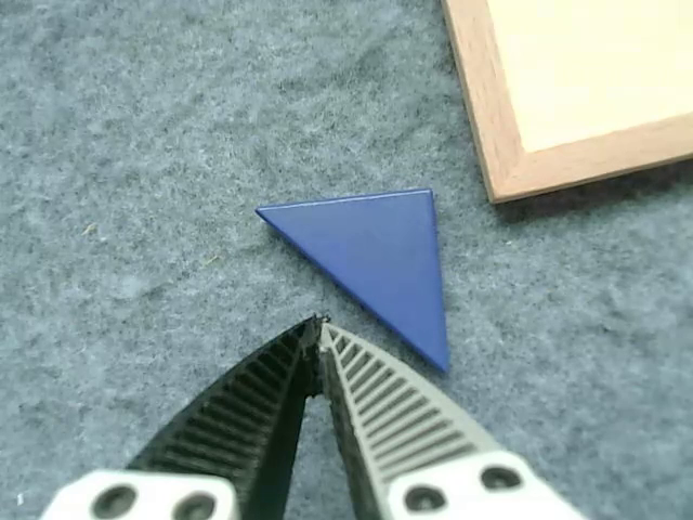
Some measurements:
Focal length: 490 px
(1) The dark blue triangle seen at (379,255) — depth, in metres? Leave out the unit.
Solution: 0.122
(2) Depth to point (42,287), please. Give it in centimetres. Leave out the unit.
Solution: 14.8
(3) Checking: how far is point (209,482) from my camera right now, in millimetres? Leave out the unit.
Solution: 72
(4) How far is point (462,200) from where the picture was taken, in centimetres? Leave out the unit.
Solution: 12.9
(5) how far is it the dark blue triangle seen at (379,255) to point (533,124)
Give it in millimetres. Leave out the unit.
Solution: 51
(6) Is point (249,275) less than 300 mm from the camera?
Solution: Yes
